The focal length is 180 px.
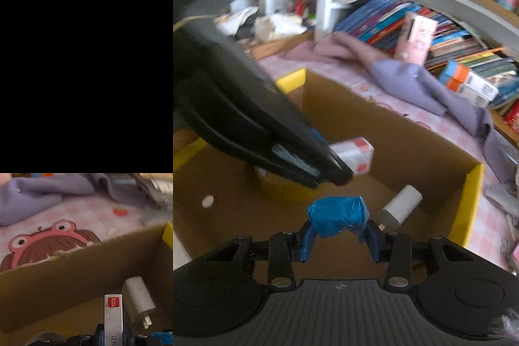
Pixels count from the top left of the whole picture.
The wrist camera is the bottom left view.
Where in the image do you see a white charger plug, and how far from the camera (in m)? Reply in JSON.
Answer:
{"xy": [138, 302], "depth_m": 0.211}

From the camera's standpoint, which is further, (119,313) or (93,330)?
(93,330)

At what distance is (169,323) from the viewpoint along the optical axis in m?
0.231

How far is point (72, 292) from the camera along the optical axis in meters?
0.218

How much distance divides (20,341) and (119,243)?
180mm

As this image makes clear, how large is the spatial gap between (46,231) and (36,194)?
0.331 feet

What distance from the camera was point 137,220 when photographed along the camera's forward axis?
39.4 cm

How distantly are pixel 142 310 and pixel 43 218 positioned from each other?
28.7 centimetres

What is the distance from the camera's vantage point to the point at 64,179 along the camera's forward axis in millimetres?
407

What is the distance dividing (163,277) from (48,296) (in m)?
0.152

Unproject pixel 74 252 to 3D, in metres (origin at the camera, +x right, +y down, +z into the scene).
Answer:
(-0.012, -0.007, 0.170)

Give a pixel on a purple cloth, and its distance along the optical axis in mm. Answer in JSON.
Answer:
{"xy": [30, 195], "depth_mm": 375}

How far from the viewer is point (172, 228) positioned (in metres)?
0.196

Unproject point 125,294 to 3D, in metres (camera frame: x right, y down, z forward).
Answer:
(0.052, 0.047, 0.237)

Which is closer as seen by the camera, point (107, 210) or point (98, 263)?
point (98, 263)

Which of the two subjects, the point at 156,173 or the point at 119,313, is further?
the point at 156,173

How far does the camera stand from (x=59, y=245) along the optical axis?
331 mm

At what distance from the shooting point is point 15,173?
441mm

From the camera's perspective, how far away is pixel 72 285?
20.7 centimetres

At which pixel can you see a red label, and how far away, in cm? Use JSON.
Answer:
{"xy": [113, 302], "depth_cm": 13.6}
